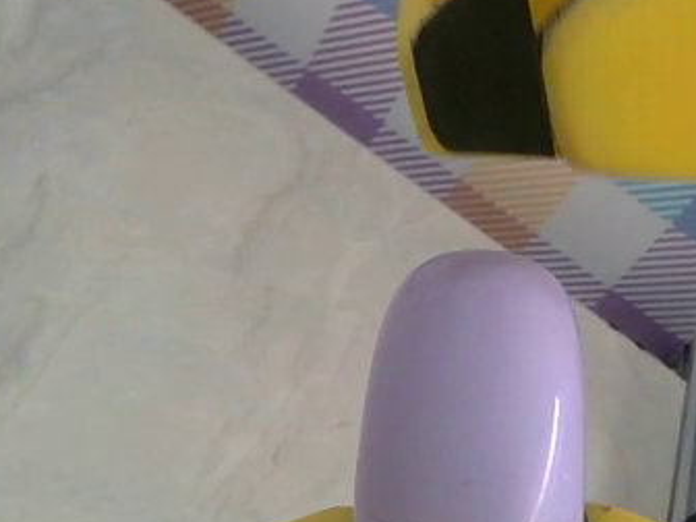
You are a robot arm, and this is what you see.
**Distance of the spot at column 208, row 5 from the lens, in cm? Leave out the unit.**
78.3

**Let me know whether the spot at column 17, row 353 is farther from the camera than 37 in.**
No.

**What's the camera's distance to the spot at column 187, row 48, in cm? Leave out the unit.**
67.7

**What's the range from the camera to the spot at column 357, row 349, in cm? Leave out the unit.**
52.8

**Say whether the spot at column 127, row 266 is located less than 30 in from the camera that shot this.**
Yes.

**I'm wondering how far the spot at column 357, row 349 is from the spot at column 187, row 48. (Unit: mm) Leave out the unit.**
304

